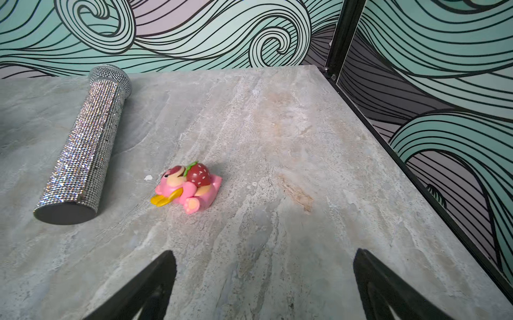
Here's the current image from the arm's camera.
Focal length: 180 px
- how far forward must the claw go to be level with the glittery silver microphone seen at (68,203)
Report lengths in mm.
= 60
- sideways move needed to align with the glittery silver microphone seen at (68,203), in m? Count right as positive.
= -0.167
